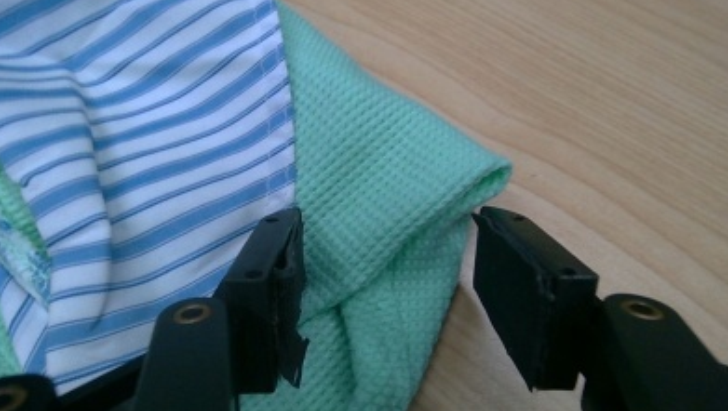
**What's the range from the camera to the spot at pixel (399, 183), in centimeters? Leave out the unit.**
9.4

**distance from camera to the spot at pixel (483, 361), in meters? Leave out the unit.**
0.106

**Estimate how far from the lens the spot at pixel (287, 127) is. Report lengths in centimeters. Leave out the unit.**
10.2

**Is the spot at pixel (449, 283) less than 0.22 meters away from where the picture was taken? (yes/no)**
Yes.

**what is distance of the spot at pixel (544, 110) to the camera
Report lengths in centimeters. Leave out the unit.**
14.6

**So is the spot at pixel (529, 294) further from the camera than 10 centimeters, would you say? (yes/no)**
No.

